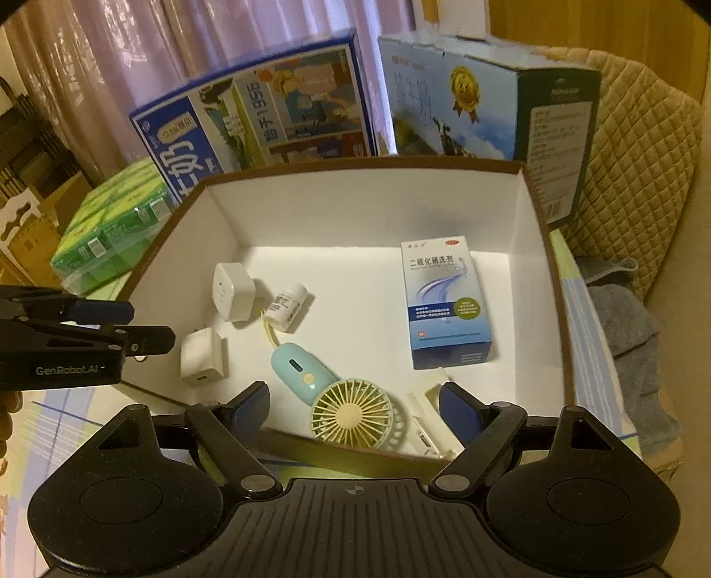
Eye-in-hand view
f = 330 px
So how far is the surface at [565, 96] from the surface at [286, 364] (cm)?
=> Around 34.8 cm.
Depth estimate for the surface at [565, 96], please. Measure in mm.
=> It's about 207 mm away.
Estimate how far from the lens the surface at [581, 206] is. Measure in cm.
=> It's roughly 45.1 cm from the lens.
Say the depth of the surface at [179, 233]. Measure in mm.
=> 315 mm from the camera.
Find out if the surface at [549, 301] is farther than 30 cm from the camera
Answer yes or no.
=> no
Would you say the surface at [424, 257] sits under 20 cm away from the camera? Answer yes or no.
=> no
